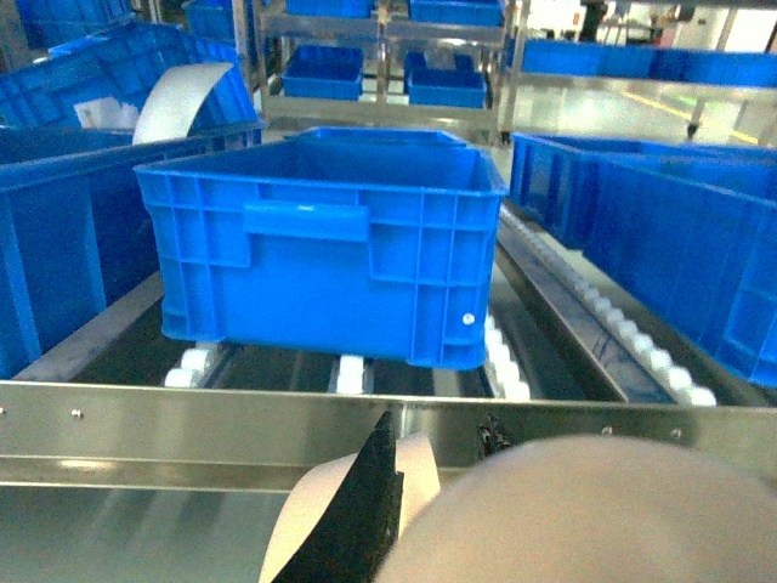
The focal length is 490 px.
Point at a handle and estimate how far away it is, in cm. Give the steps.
Pixel: (268, 218)
Edges: (243, 215), (367, 225)
Apparent size = sqrt((367 - 243)^2 + (225 - 215)^2) = 124 px
Real size: about 10.3 cm
Depth = focal length * real size / apparent size = 490 * 10.3 / 124 = 40.7 cm
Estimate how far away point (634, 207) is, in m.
0.667
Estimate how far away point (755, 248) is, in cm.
44.9
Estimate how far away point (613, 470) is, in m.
0.072
